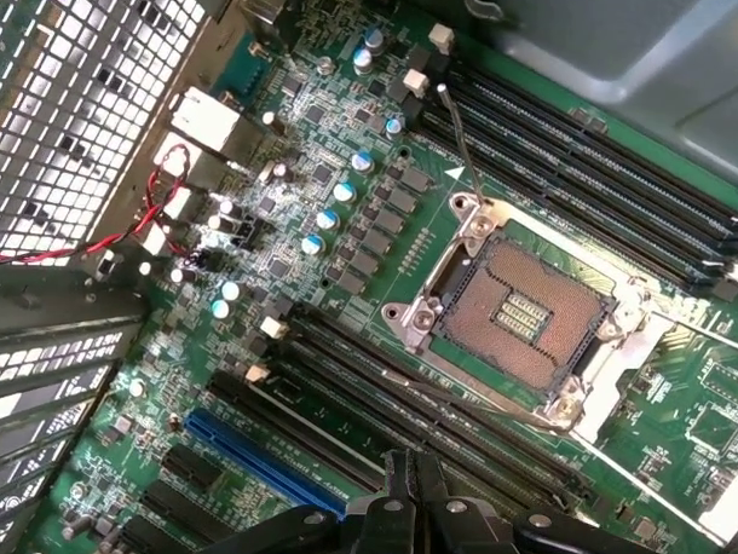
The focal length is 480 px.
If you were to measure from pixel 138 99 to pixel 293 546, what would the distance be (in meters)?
0.158

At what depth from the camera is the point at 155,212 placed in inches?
8.02

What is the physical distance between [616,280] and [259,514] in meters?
0.189

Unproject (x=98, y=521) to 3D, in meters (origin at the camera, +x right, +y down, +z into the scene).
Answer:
(-0.128, 0.116, 0.222)

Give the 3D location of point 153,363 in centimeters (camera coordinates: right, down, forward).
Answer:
(-10.1, 4.1, 22.2)

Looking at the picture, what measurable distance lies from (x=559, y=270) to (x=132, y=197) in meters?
0.180

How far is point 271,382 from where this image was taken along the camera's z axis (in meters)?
0.196

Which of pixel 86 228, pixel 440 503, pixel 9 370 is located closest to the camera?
pixel 440 503

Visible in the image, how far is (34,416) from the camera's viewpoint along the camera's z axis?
0.606 ft

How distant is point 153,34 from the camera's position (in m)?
0.162

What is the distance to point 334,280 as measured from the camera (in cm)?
21.2

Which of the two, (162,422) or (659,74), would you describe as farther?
(162,422)

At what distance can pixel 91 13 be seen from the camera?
0.137 m

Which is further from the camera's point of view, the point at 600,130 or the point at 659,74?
the point at 600,130

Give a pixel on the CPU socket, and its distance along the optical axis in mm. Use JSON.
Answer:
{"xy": [526, 322], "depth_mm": 202}

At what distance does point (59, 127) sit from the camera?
5.85 inches

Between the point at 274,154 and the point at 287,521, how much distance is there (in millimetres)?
161

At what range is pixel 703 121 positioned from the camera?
17.1cm
